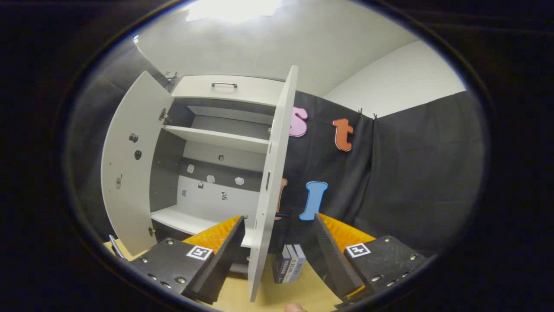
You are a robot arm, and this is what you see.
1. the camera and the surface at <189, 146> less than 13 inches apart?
no
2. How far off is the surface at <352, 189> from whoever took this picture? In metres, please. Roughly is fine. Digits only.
0.83
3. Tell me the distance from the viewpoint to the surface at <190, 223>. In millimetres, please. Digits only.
485
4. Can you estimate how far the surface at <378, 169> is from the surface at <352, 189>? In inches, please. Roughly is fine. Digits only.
10
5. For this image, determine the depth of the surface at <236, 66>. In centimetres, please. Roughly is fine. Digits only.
143
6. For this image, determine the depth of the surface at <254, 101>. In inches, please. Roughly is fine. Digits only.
19
